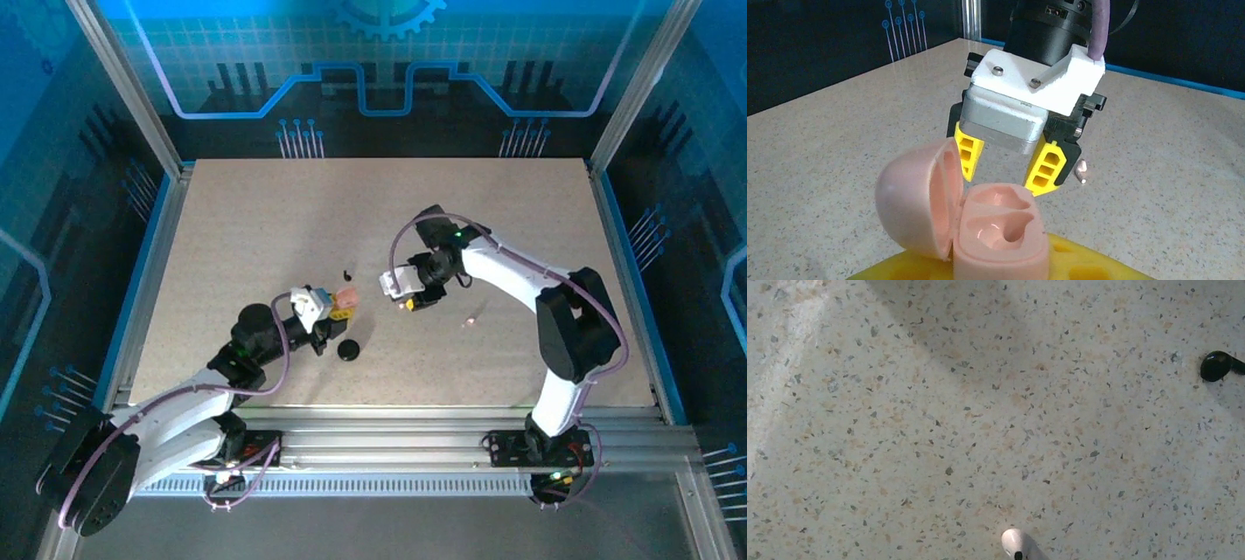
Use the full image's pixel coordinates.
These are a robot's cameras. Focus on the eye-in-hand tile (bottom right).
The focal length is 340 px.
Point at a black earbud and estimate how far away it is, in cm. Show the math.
Location: (1222, 365)
Endpoints: (1225, 352), (1225, 376)
Size in pixels = 376 - 352 = 24 px
Physical size ≈ 1.3 cm
Depth = focal length · physical size / size in pixels = 340 · 1.3 / 24 = 18.4 cm
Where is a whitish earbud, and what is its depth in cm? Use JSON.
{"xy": [1017, 546], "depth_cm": 15.2}
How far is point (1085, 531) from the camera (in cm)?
17.7
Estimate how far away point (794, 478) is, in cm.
14.4
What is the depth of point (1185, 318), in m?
0.187
